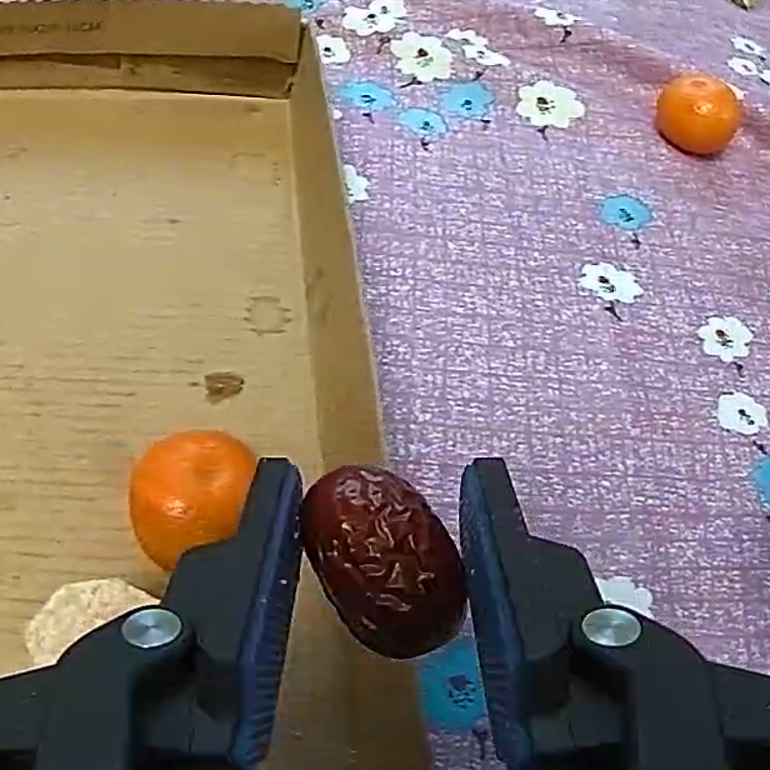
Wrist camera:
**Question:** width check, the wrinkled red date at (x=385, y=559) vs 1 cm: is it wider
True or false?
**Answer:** True.

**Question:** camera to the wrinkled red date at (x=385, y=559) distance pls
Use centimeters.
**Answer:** 10.8 cm.

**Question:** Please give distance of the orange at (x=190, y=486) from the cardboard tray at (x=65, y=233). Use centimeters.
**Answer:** 11.1 cm.

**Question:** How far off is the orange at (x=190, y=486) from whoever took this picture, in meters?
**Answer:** 0.157 m.

